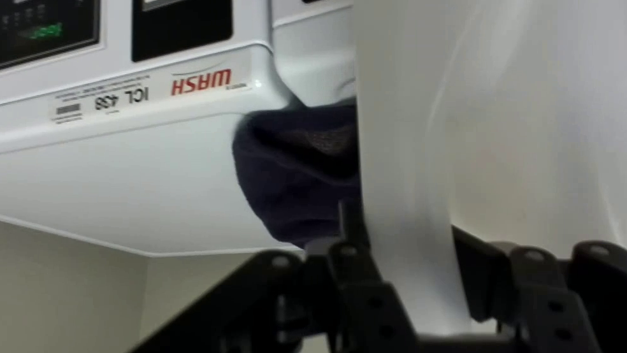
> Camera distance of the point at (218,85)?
about 365 millimeters
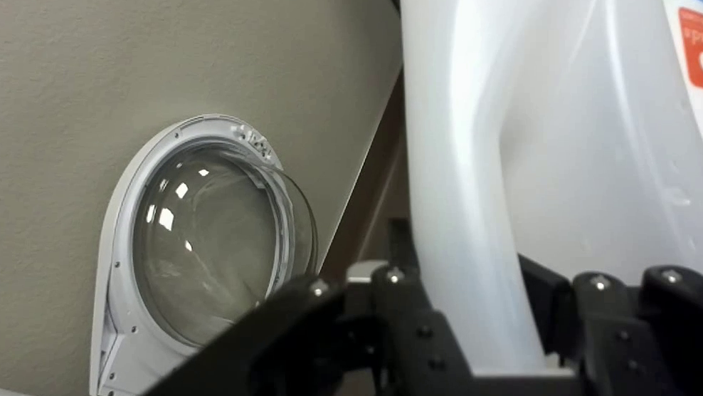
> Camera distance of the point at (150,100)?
about 890 millimeters
